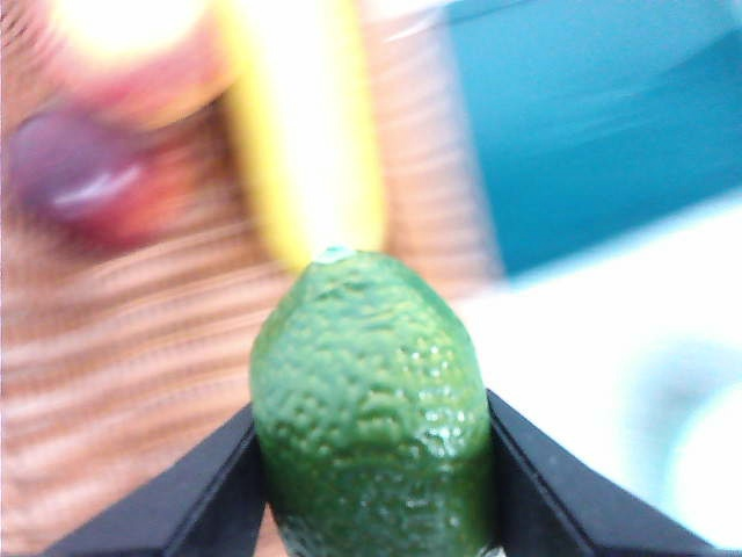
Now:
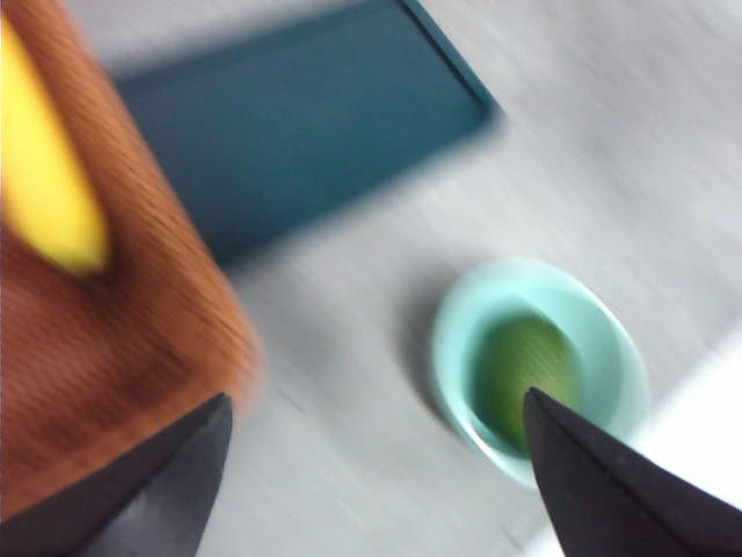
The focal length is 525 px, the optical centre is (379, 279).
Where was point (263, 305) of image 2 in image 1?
hidden
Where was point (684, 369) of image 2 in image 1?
out of view
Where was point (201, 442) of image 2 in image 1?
on the gripper
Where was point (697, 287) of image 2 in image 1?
out of view
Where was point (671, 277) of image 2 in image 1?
out of view
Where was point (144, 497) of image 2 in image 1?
on the gripper
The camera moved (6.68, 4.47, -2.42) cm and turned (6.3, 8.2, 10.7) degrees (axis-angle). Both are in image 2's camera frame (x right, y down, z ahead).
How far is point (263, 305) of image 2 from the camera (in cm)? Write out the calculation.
Same point in image 1: hidden, so can't triangulate
Depth by eye ≈ 32.0 cm
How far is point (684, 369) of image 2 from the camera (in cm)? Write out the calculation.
Same point in image 1: out of view, so can't triangulate
Depth by eye ≈ 38.6 cm
